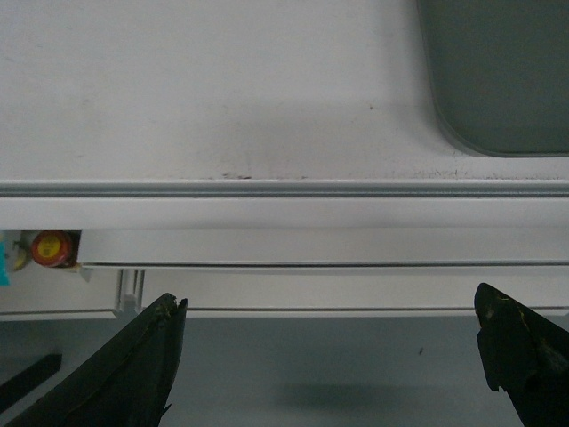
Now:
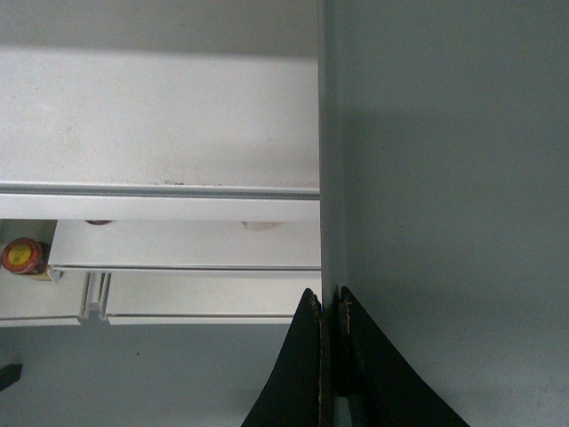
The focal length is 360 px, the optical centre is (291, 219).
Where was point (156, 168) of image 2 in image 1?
[211, 155]
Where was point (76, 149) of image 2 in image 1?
[96, 131]
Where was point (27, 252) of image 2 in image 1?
[56, 244]
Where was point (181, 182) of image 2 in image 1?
[248, 176]
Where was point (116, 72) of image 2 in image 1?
[145, 19]
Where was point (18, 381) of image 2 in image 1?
[59, 370]
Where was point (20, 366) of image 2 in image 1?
[59, 356]
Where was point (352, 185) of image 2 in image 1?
out of view
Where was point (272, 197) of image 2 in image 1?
[380, 195]
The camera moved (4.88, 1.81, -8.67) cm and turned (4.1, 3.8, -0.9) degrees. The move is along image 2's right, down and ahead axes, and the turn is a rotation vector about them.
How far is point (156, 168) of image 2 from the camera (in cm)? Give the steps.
Match in image 1: (211, 155)
Lens distortion: small
Corrected for the turn = (211, 155) rotated by (-4.1, -3.8, 0.9) degrees = (187, 179)
Disparity in x = 187 - 156 = 31 px
Pixels from centre = 187 - 291 = -104 px
Depth = (focal length * move right - pixels from centre * move ahead) / disparity = (360 * 4.88 - (-104) * (-8.67)) / 31 = (1756.8 - 901.68) / 31 = 855.12 / 31 = 27.6 cm
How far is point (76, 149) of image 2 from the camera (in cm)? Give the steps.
Match in image 1: (96, 131)
Lens distortion: small
Corrected for the turn = (96, 131) rotated by (-4.1, -3.8, 0.9) degrees = (69, 152)
Disparity in x = 69 - 76 = -7 px, too small to triangulate
Depth ~ 27.9 cm
